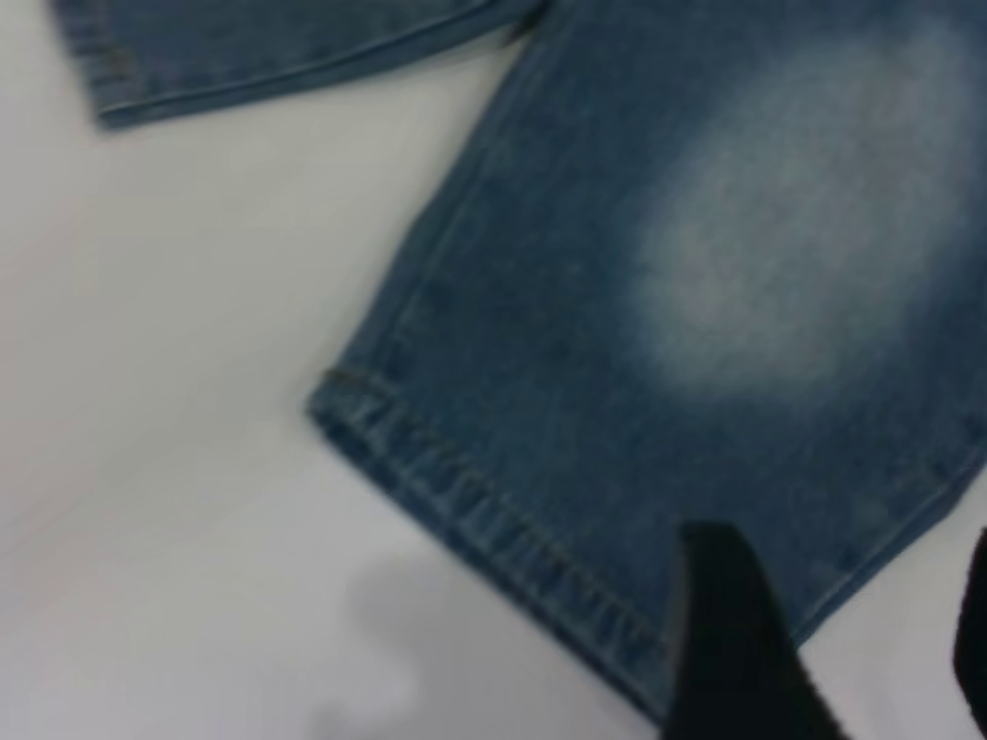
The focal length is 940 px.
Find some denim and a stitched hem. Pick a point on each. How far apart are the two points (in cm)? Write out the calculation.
Denim: at (683, 293), depth: about 33.9 cm
Stitched hem: at (420, 470), depth: about 33.0 cm
Offset across the image: about 11.3 cm
Depth offset = 33.9 - 33.0 = 0.9 cm
Straight-line distance = sqrt(offset across the image^2 + depth offset^2) = sqrt(11.3^2 + 0.9^2) = 11.3 cm
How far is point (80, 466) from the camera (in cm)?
33.0
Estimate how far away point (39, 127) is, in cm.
35.3
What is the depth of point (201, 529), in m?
0.328
